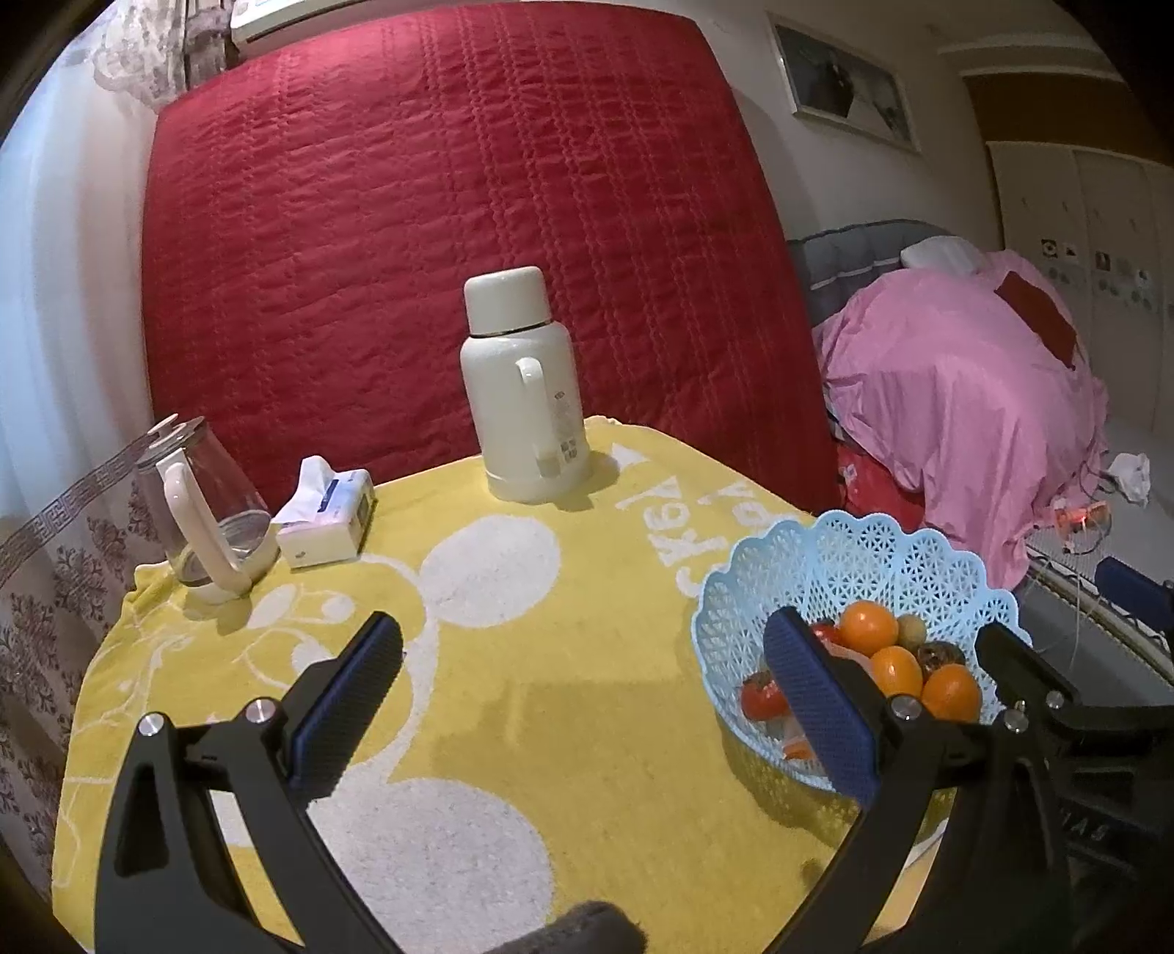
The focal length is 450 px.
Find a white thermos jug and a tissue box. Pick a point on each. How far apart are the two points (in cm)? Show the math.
White thermos jug: at (525, 388), depth ~ 41.4 cm
Tissue box: at (329, 511), depth ~ 43.9 cm
Gap across the image ~ 25.3 cm
Depth gap = 43.9 - 41.4 = 2.5 cm
Straight-line distance = sqrt(gap across the image**2 + depth gap**2) = sqrt(25.3**2 + 2.5**2) = 25.4 cm
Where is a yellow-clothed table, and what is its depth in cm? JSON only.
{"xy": [513, 697], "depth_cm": 27.2}
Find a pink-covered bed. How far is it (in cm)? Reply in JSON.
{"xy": [954, 410], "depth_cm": 78.2}
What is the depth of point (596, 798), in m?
0.201
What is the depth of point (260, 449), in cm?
83.8
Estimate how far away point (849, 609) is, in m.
0.244
